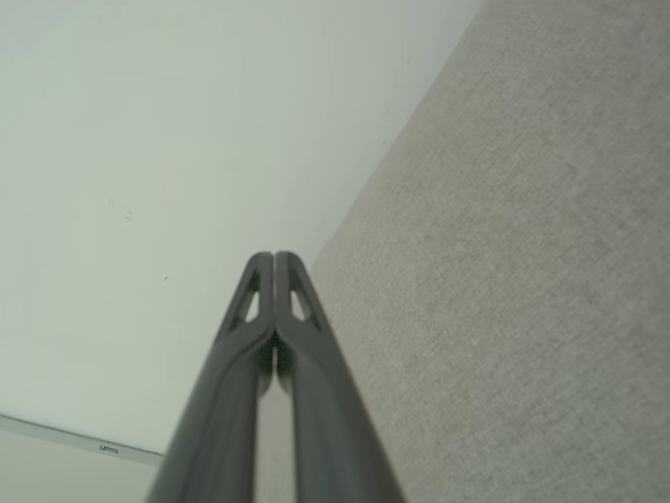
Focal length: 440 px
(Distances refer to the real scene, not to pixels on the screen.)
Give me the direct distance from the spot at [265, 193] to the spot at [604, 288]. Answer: 51.9 cm
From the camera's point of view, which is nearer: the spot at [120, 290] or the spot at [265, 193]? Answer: the spot at [265, 193]
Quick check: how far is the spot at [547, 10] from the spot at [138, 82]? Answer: Approximately 47.3 cm.
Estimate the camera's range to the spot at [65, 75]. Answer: The spot at [65, 75] sits about 52.4 cm away.
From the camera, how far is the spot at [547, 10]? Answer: That's 27.2 cm.
